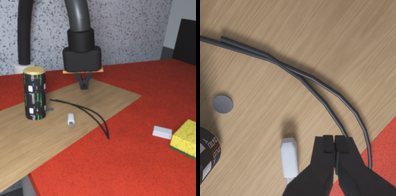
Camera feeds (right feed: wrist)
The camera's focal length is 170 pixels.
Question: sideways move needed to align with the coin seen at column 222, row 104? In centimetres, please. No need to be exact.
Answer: That's 10 centimetres left.

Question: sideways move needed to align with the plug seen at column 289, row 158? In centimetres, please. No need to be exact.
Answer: That's 4 centimetres left.

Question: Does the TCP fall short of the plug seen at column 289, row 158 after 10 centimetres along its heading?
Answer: no

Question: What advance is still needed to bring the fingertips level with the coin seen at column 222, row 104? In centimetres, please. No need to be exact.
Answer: I'd say 6 centimetres.

